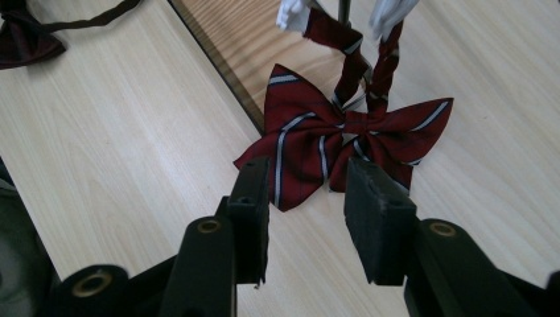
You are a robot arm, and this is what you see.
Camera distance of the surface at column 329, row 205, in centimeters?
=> 24.1
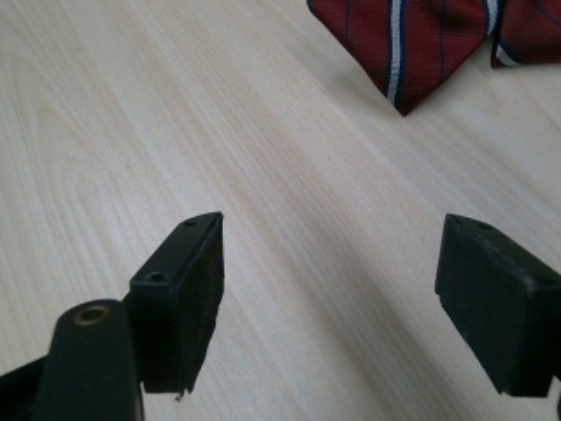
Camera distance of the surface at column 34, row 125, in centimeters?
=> 20.3
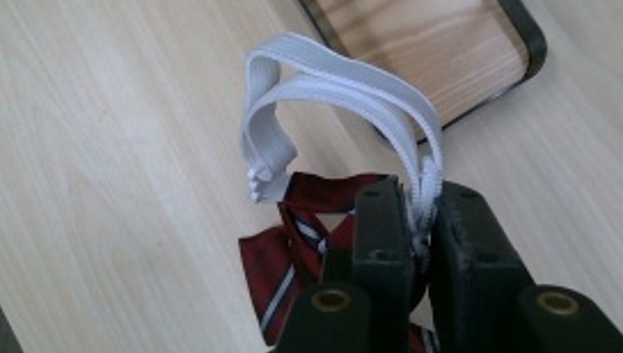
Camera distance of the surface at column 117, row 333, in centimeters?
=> 28.8
